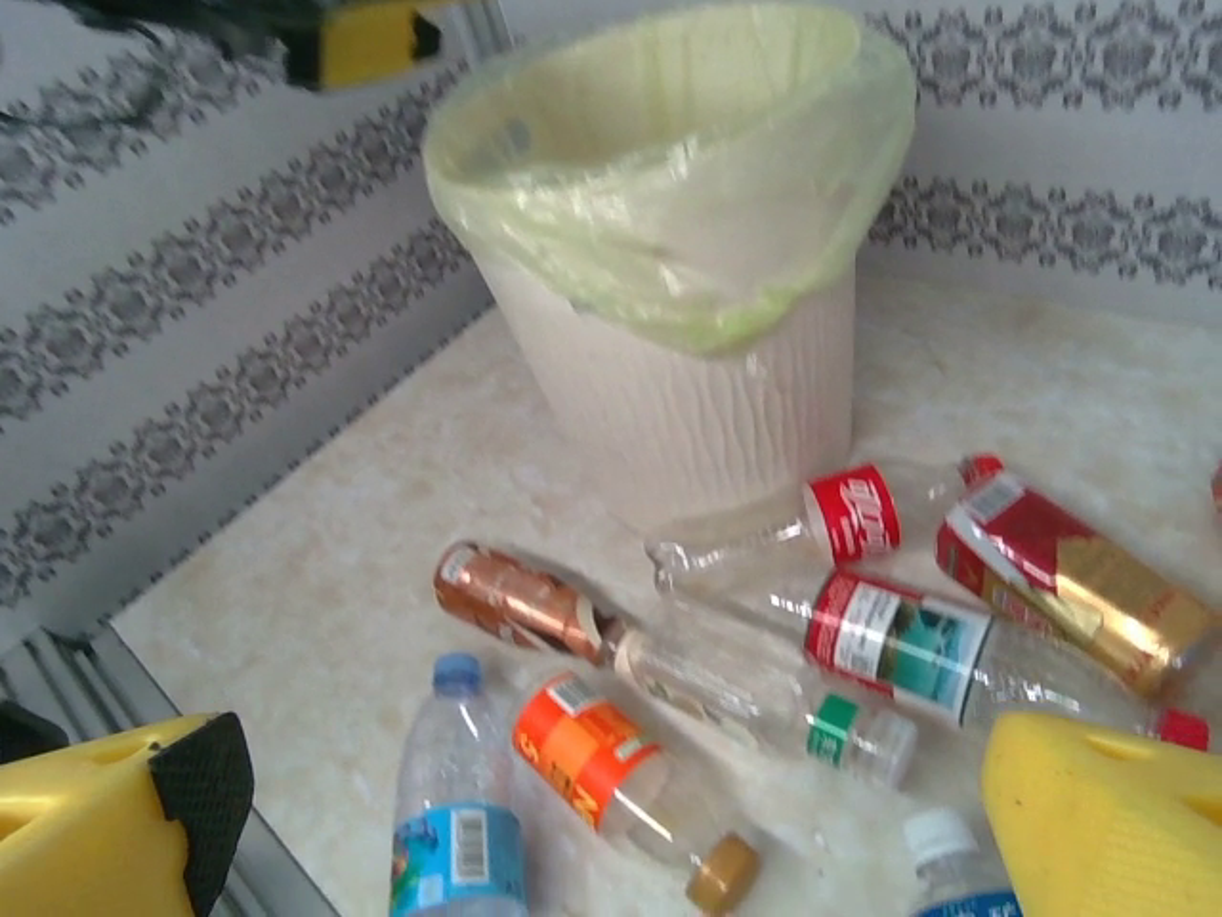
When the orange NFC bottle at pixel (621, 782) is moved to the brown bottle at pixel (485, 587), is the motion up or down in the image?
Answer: up
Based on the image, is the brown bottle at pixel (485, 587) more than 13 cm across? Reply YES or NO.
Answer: NO
